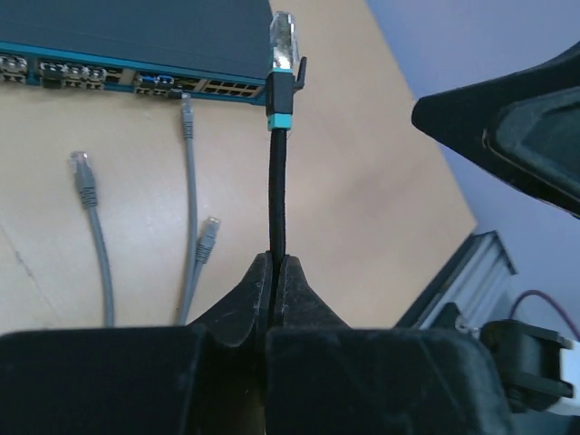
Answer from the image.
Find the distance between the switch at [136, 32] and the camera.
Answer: 29.1 cm
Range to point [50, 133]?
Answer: 27.5 cm
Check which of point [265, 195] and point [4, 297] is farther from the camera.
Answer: point [265, 195]
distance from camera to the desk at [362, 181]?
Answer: 48.3 cm
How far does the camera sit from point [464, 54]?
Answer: 54.9 cm
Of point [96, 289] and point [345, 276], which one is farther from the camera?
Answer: point [345, 276]
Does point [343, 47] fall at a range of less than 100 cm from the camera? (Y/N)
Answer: Y
